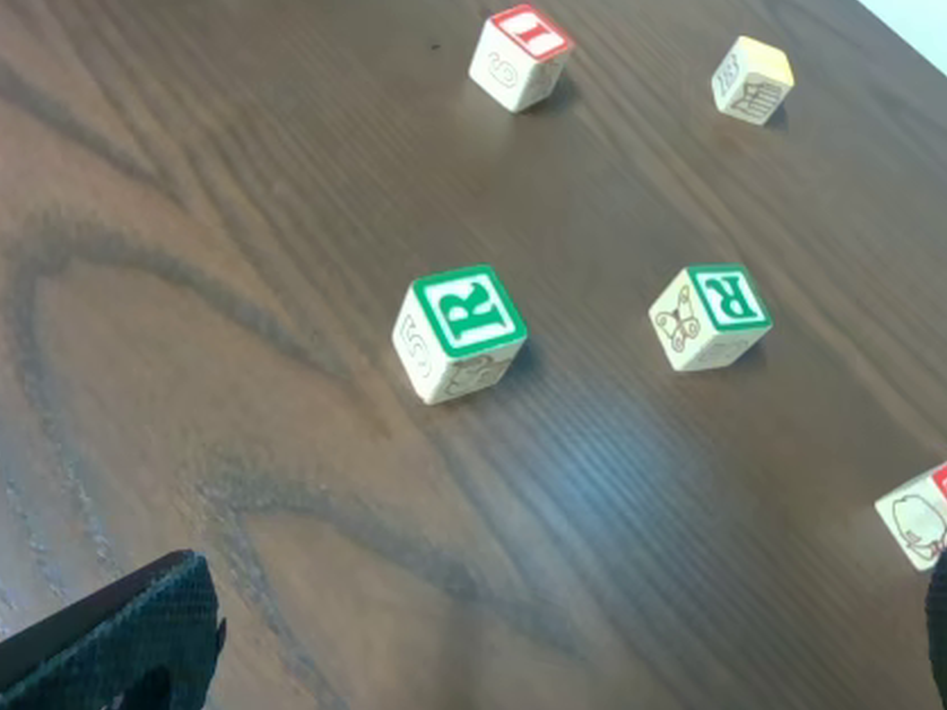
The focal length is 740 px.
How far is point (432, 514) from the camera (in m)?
0.219
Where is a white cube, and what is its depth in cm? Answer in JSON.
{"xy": [525, 48], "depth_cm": 31.0}
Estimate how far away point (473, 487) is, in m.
0.229
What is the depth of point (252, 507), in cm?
20.1
